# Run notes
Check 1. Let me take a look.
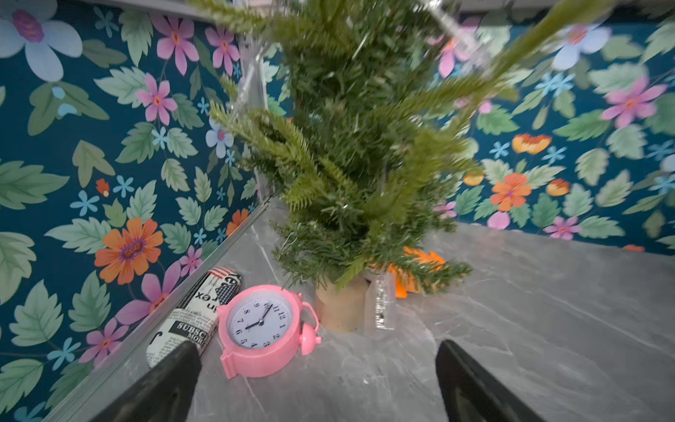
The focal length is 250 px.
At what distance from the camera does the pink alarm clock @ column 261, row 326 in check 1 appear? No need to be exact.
The camera sees the pink alarm clock @ column 261, row 326 in check 1 at a depth of 31 centimetres.
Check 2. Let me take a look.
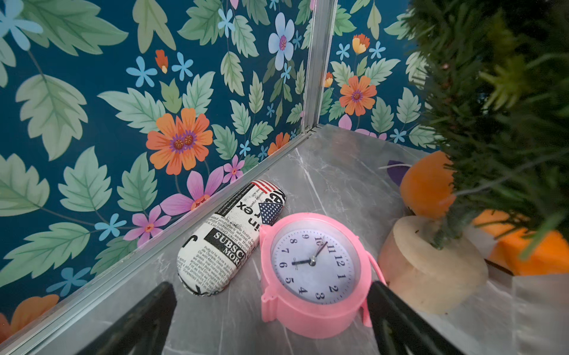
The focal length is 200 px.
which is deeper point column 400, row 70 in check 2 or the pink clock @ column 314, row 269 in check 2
Of the pair point column 400, row 70 in check 2 and the pink clock @ column 314, row 269 in check 2, the one farther out is point column 400, row 70 in check 2.
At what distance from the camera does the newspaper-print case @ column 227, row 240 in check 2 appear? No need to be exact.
The distance between the camera and the newspaper-print case @ column 227, row 240 in check 2 comes out to 21 centimetres.
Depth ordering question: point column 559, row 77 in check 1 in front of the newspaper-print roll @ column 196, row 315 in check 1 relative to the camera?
No
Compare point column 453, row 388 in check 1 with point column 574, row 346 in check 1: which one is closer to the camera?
Of the two, point column 453, row 388 in check 1 and point column 574, row 346 in check 1, the one nearest the camera is point column 453, row 388 in check 1.
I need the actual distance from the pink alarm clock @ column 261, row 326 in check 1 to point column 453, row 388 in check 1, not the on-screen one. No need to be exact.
The distance separating the pink alarm clock @ column 261, row 326 in check 1 and point column 453, row 388 in check 1 is roughly 28 centimetres.
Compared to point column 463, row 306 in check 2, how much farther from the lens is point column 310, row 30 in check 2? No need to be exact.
Point column 310, row 30 in check 2 sits deeper in the scene than point column 463, row 306 in check 2, by 25 centimetres.
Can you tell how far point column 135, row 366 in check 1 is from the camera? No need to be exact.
The distance between the camera and point column 135, row 366 in check 1 comes out to 29 centimetres.
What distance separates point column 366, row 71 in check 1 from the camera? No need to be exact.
Point column 366, row 71 in check 1 has a depth from the camera of 17 centimetres.
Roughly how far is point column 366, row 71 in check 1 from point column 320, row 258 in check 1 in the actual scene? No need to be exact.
The segment joining point column 366, row 71 in check 1 and point column 320, row 258 in check 1 has a length of 14 centimetres.
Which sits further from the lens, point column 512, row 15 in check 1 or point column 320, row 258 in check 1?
Out of point column 320, row 258 in check 1 and point column 512, row 15 in check 1, the one further from the camera is point column 512, row 15 in check 1.
